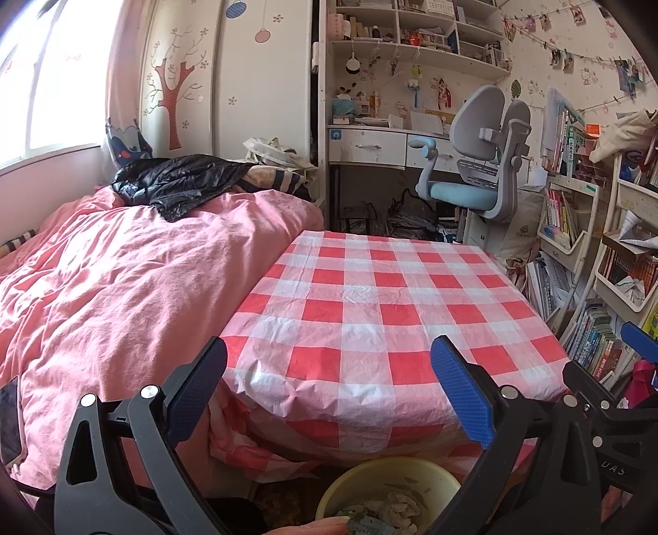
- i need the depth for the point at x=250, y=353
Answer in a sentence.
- From the viewpoint of this photo, the point at x=250, y=353 is 263 millimeters away.
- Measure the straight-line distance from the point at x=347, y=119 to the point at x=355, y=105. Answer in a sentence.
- The direct distance between the point at x=347, y=119 and the point at x=355, y=105 works out to 267 millimeters.
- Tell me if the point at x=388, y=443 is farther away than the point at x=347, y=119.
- No.
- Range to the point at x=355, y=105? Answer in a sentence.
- In camera coordinates, the point at x=355, y=105 has a depth of 1334 millimeters.
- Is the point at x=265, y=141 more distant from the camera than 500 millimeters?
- Yes.
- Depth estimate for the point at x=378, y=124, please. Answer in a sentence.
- In camera coordinates, the point at x=378, y=124 has a depth of 1191 millimeters.
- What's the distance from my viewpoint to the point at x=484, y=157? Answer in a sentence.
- In this image, the depth of the point at x=484, y=157 is roughly 727 millimeters.
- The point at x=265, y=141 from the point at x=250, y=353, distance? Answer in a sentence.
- The Euclidean distance from the point at x=265, y=141 to the point at x=250, y=353 measures 1051 millimeters.
